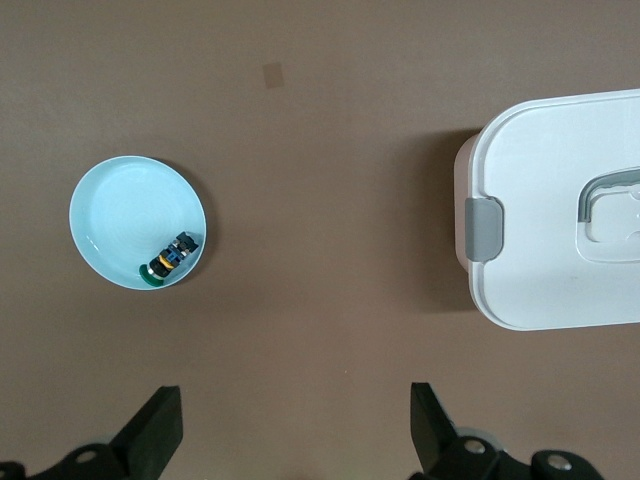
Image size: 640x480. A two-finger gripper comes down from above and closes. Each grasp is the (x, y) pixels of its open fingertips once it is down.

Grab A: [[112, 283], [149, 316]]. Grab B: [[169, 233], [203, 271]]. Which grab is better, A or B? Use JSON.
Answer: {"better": "B", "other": "misses"}

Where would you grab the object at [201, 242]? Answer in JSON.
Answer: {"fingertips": [[152, 248], [172, 289]]}

